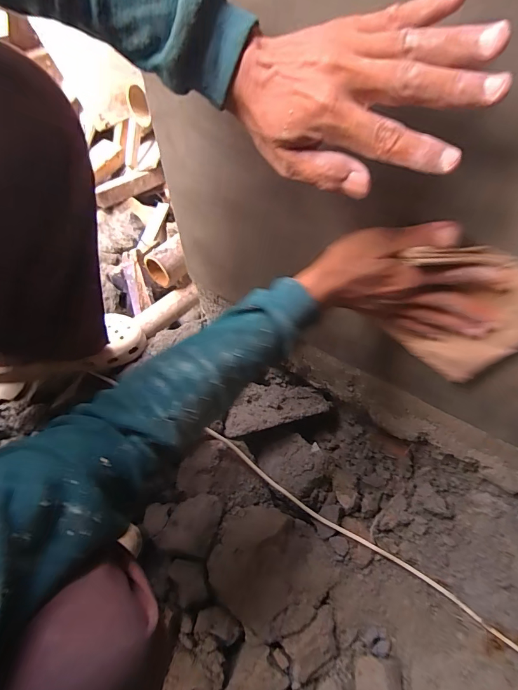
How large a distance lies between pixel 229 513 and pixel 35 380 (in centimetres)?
39.1

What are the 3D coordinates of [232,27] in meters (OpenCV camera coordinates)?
(-0.016, -0.215, 0.289)

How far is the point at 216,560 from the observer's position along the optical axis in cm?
53.3

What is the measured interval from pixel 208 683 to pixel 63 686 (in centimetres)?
40.3

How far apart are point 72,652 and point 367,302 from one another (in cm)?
34.8

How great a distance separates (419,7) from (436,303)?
217 mm

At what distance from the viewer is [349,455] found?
0.670 m

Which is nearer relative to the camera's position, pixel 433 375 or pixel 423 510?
pixel 433 375

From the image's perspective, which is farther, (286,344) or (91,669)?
(286,344)

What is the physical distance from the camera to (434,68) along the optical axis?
0.239m

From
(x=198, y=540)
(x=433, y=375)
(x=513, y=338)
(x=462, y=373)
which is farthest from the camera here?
(x=198, y=540)

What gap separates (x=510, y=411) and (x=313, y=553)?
356mm

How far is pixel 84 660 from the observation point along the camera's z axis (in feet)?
0.625

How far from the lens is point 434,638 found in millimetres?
498

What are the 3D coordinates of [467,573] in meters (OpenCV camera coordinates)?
(0.332, 0.367, 0.530)

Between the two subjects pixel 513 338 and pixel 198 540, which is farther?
pixel 198 540

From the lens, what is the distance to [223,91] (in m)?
0.302

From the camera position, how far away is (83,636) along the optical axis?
0.200 meters

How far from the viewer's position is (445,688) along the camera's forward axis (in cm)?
46.3

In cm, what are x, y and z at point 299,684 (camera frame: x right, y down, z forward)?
(5.6, 47.7, 46.1)

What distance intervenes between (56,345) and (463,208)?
590mm

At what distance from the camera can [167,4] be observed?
279 mm

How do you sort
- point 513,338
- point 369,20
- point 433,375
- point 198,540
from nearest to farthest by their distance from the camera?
1. point 369,20
2. point 513,338
3. point 433,375
4. point 198,540
